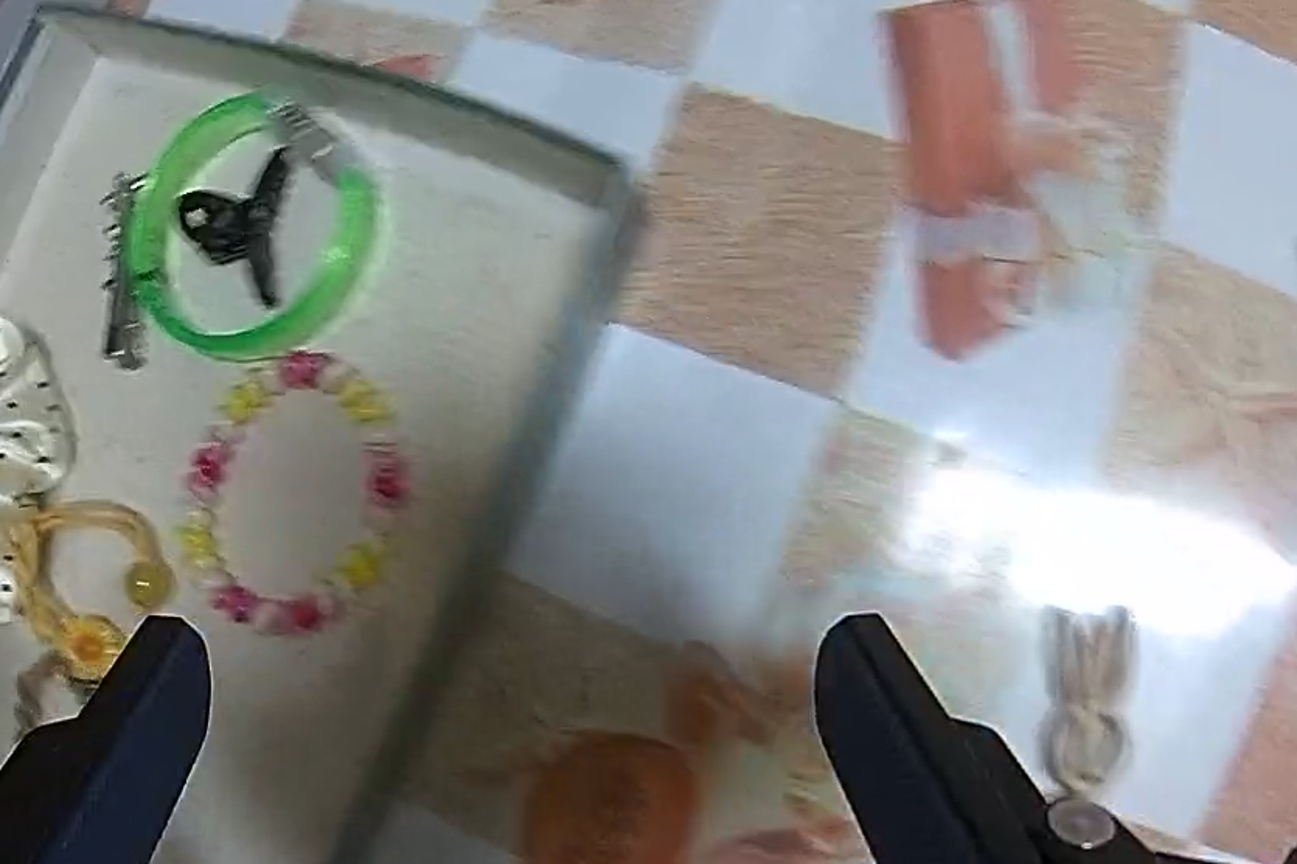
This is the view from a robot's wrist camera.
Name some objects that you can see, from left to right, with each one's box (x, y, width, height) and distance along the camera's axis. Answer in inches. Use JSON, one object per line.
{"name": "yellow hair tie", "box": [8, 502, 168, 183], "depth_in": 10.0}
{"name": "silver hair clip", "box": [103, 174, 43, 197], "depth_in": 10.4}
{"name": "green bracelet", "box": [126, 93, 253, 269], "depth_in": 10.3}
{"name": "black hair clip", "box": [177, 148, 115, 163], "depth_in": 9.8}
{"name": "beige hair tie", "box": [1044, 608, 91, 188], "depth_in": 7.2}

